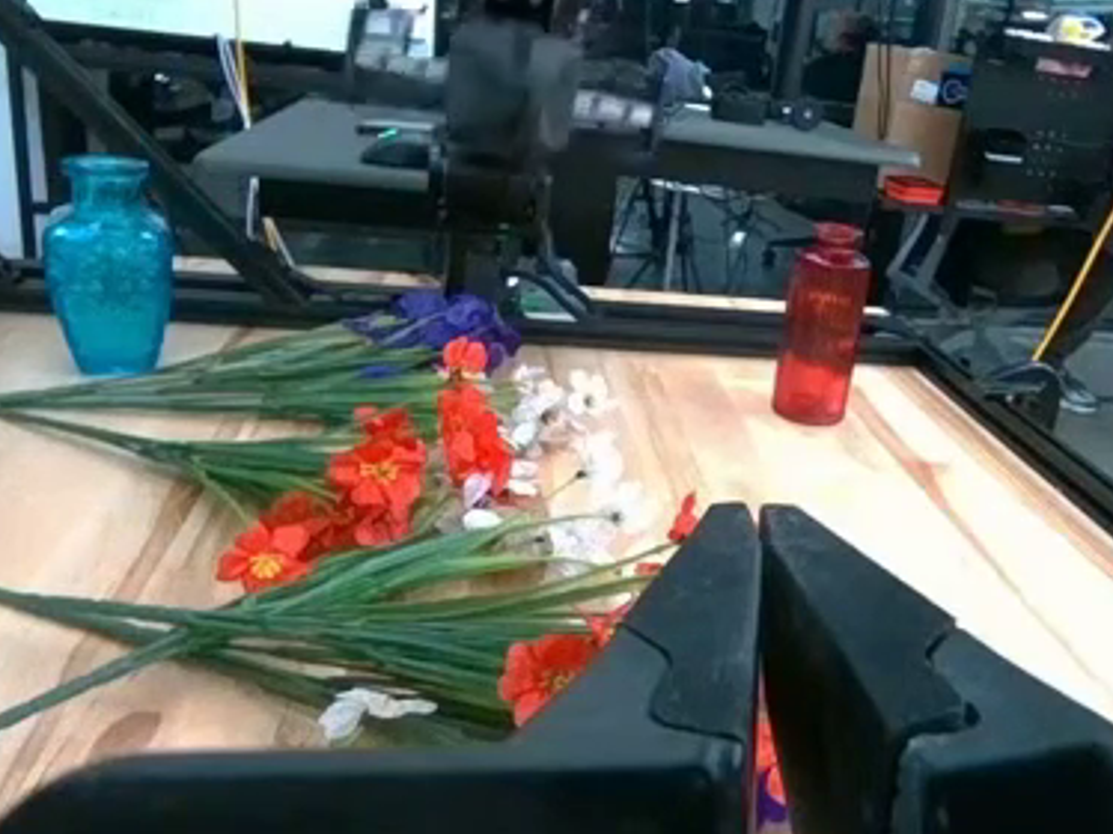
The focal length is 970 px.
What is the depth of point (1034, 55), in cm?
225.1
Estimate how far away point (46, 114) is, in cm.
304.7
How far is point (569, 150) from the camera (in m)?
0.583
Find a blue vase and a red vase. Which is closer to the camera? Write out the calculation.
Blue vase: at (105, 242), depth ≈ 56.2 cm
Red vase: at (831, 263), depth ≈ 62.9 cm
Compare the depths: 56.2 < 62.9
Closer: blue vase
